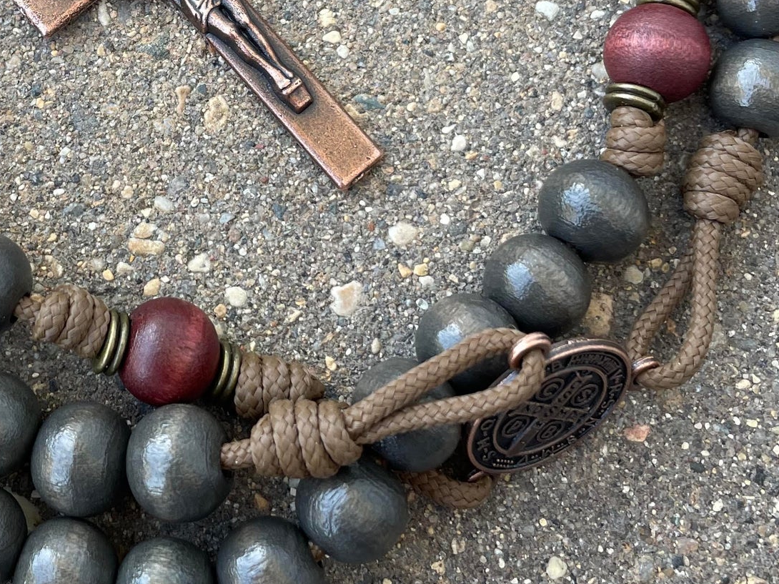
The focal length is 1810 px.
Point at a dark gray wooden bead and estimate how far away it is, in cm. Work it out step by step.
Location: (354, 512)
Opposite edges: (295, 510), (407, 516)
Apparent size = √((407 − 295)² + (516 − 510)²) = 112 px
Physical size ≈ 1.0 cm
Distance = focal length × physical size ÷ apparent size = 1810 × 1.0 ÷ 112 = 16.2 cm
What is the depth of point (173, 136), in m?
0.18
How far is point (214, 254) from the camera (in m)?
0.18
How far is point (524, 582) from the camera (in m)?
0.17
